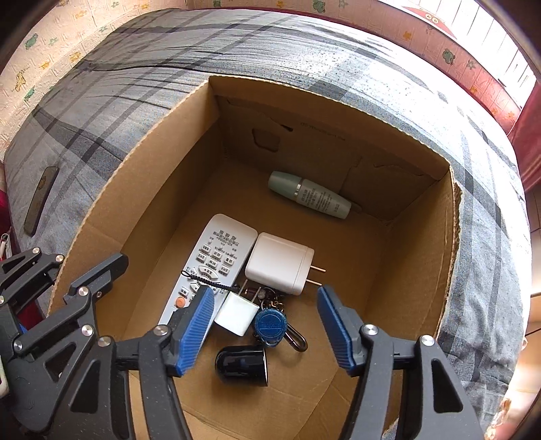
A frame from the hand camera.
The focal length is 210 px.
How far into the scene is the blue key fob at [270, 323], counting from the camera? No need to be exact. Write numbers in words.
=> sixteen centimetres
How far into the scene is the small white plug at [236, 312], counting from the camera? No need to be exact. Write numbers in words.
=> sixteen centimetres
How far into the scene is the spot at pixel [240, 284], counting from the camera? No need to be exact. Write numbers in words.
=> eighteen centimetres
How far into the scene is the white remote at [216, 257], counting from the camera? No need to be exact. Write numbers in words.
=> eighteen centimetres
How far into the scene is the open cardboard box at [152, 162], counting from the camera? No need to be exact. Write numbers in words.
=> thirteen centimetres
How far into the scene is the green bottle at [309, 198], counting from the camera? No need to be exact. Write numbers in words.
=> twenty centimetres
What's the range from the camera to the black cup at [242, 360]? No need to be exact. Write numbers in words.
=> fourteen centimetres
